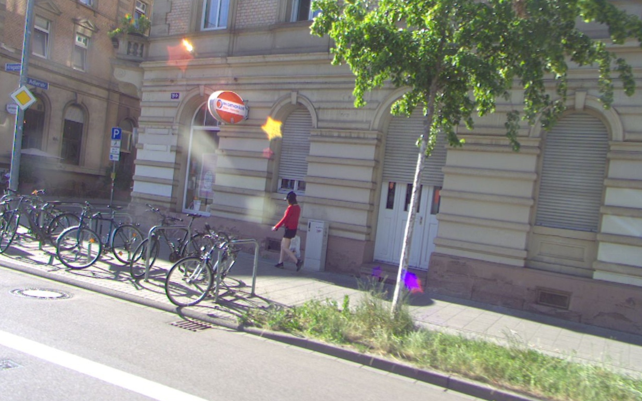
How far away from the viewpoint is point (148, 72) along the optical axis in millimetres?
14489

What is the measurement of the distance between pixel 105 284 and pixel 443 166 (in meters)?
6.55

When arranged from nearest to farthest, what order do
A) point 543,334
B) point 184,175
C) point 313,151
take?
point 543,334 → point 313,151 → point 184,175

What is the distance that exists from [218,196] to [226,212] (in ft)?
1.55

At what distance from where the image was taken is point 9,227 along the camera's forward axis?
915cm

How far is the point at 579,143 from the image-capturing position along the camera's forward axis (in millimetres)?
9076

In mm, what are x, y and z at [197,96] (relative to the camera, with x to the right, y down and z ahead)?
(-3269, -2638, 13598)

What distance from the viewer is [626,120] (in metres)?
8.38

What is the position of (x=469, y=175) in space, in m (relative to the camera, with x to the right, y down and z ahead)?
(2.79, -0.45, 9.64)

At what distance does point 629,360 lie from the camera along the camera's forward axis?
6599mm

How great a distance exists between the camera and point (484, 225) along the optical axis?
9.40 m

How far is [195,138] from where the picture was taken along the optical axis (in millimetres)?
14299

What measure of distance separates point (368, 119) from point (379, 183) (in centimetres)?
130

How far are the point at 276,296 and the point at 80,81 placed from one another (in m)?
24.6

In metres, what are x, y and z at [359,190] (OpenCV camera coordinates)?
(0.82, -0.21, 10.82)

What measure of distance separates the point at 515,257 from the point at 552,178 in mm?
1540

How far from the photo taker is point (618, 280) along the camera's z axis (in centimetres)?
828

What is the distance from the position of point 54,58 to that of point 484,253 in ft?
82.9

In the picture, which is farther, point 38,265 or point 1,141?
point 1,141

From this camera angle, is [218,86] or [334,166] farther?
[218,86]

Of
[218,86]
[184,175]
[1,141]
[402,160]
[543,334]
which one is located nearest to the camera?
[543,334]

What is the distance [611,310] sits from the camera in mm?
8208

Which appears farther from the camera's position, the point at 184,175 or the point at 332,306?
the point at 184,175
